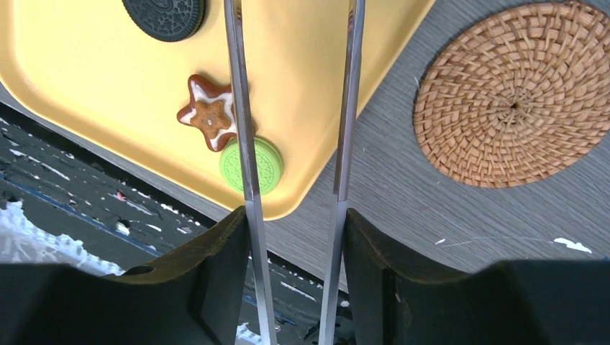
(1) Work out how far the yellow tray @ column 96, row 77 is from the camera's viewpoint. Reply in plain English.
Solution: Around 20.4 cm.
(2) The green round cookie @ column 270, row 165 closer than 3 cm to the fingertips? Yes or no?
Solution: No.
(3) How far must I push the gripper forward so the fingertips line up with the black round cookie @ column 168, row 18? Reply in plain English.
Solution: 9.2 cm.
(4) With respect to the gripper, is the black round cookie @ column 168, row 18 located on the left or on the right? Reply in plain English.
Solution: Confirmed: left.
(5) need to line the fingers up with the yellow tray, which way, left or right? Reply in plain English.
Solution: Looks like left.
